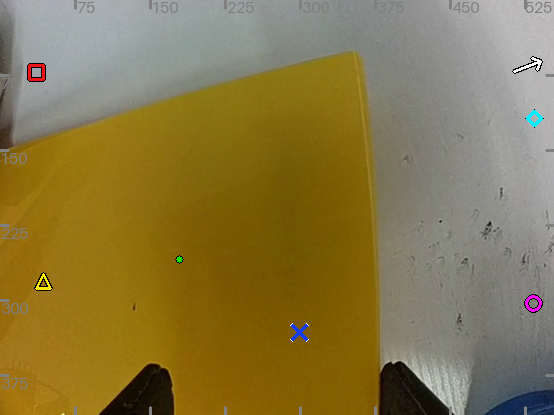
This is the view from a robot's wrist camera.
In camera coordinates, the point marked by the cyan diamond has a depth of 10 centimeters.
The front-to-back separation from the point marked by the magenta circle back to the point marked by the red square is 8 centimeters.
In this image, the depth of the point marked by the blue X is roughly 12 centimeters.
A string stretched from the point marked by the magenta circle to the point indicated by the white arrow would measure 8 centimeters.
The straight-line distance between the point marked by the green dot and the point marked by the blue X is 5 centimeters.
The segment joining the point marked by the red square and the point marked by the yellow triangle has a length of 13 centimeters.
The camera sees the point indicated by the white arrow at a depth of 10 centimeters.
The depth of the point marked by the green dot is 13 centimeters.
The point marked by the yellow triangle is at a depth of 15 centimeters.
